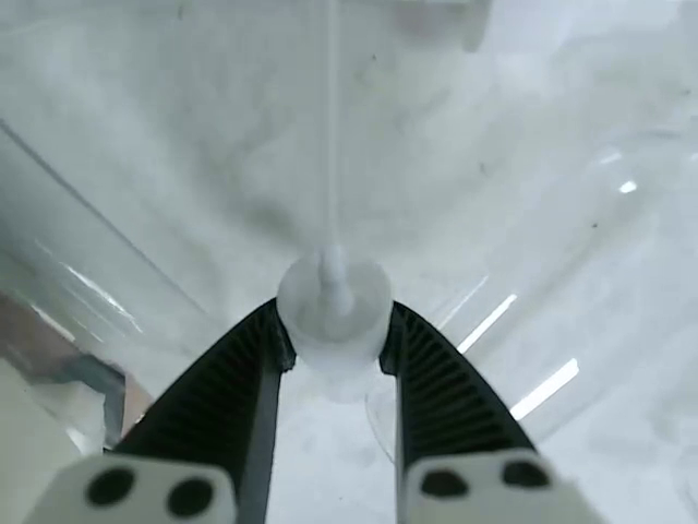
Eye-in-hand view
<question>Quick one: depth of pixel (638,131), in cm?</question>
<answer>12.4 cm.</answer>
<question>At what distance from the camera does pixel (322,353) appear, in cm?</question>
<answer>11.9 cm.</answer>
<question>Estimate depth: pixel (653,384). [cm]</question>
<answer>16.0 cm.</answer>
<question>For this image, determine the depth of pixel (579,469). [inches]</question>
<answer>7.0 in.</answer>
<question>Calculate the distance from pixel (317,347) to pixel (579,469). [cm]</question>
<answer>11.9 cm.</answer>
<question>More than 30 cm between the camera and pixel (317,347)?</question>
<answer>No.</answer>
